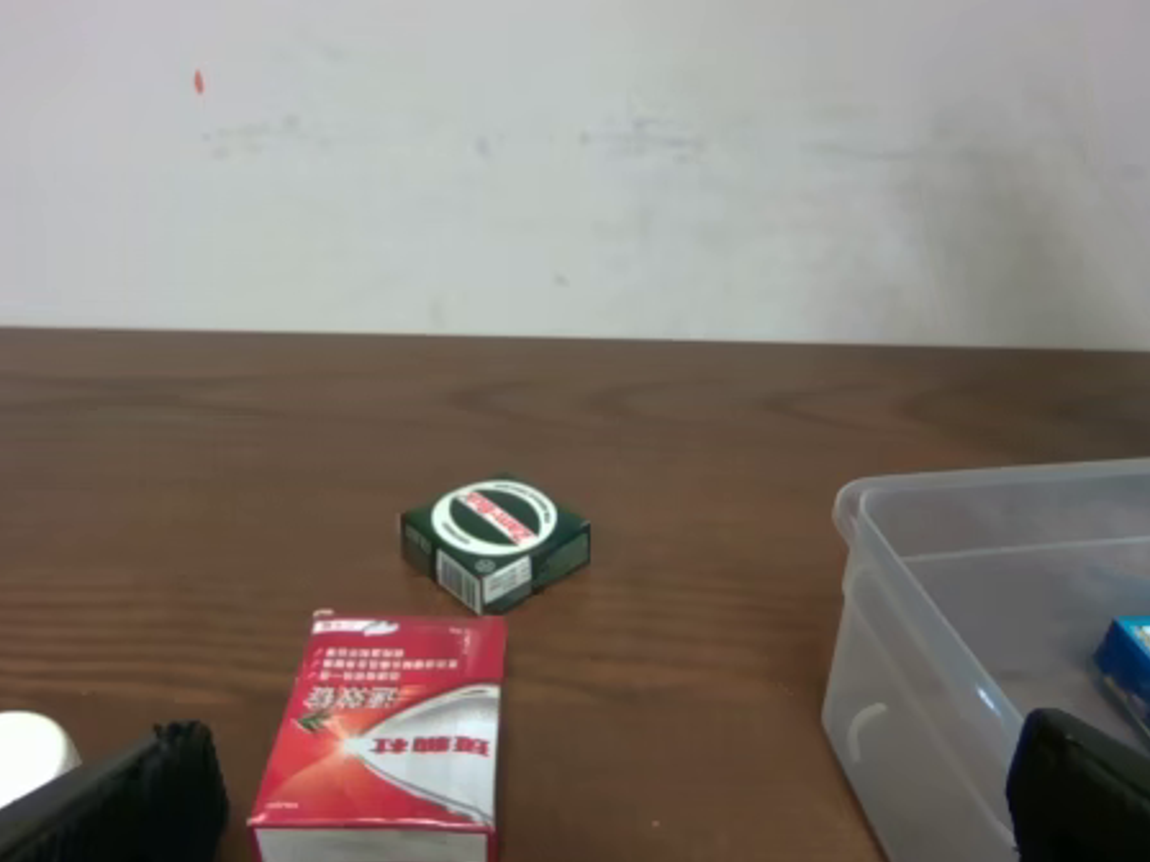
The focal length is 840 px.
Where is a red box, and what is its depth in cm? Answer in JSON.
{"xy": [376, 791], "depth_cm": 24.8}
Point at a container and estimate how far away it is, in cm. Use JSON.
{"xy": [1004, 555], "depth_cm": 31.0}
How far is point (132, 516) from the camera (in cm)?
40.8
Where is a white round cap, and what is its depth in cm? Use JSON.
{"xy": [6, 752], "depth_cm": 16.5}
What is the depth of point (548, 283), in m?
0.60
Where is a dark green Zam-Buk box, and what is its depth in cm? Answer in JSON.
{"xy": [491, 540], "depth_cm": 36.2}
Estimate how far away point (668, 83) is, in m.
0.54
